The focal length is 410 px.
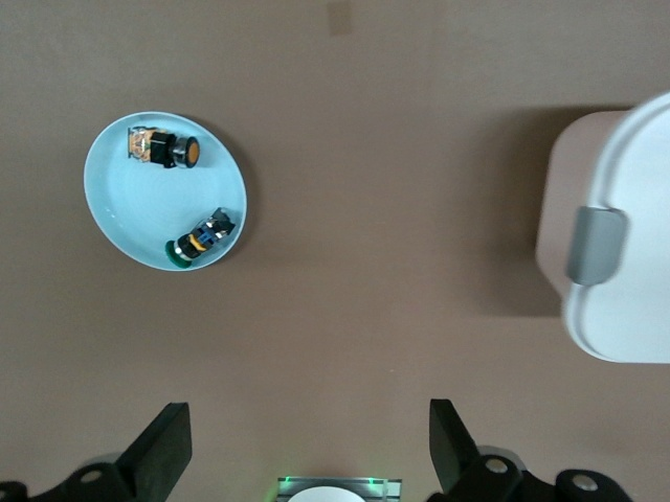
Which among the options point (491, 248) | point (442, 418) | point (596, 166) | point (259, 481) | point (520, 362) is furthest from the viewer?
point (259, 481)

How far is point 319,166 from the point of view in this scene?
46.2 cm

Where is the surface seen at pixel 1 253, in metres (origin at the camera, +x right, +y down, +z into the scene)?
(-0.431, -0.003, 0.515)

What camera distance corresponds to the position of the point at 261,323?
542 millimetres

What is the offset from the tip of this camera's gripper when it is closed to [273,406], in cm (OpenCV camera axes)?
(-8.4, 15.9, 43.0)

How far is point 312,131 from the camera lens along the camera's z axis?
448mm

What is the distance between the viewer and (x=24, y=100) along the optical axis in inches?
17.51

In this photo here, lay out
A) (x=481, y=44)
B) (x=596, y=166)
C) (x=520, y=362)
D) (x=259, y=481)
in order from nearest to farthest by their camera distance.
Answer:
(x=596, y=166)
(x=481, y=44)
(x=520, y=362)
(x=259, y=481)

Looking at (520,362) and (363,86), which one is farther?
(520,362)

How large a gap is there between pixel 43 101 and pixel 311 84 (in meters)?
0.298

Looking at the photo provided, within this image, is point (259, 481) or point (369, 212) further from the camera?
point (259, 481)

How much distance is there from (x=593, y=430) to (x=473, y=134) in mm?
477

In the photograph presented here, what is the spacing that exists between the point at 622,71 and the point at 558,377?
0.387 m

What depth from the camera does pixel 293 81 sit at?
42.9 centimetres

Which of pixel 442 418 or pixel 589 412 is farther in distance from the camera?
pixel 589 412

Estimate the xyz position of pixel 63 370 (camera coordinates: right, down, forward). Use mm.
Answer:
(-398, 167, 582)

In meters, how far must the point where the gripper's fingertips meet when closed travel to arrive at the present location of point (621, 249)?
0.293

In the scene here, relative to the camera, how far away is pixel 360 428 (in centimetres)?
60.5

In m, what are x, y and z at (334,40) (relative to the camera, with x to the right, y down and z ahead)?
(-0.004, -0.221, 0.413)

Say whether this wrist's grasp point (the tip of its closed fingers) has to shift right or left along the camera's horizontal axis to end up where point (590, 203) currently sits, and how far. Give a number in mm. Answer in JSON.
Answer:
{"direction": "right", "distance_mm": 209}

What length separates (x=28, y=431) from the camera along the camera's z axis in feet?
2.058

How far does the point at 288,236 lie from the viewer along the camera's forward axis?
1.624ft

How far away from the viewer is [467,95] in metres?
0.429

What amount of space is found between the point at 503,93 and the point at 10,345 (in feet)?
2.353

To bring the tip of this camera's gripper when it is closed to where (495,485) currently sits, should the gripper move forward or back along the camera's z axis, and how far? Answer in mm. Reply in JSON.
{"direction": "back", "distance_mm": 69}

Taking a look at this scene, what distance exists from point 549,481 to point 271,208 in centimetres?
60.3

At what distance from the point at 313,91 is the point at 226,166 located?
0.128 meters
